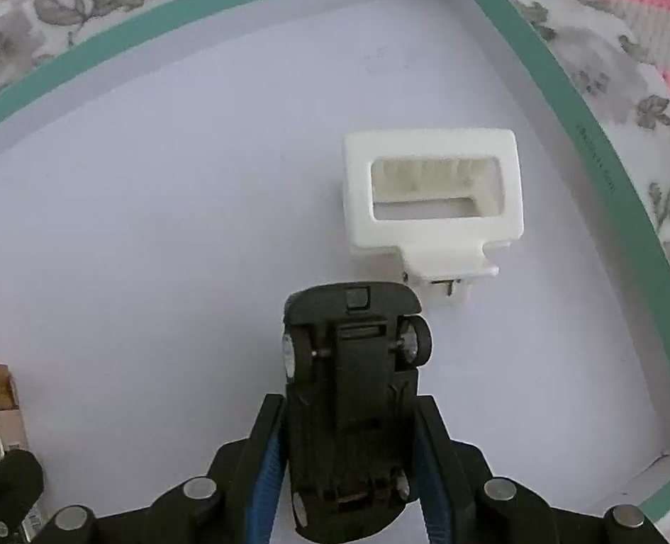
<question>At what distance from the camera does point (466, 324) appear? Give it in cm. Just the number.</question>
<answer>13.7</answer>
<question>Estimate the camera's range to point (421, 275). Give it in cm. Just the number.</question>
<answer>11.8</answer>
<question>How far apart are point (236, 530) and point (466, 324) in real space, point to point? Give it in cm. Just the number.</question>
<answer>9.7</answer>
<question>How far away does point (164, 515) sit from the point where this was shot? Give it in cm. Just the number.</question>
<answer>6.6</answer>
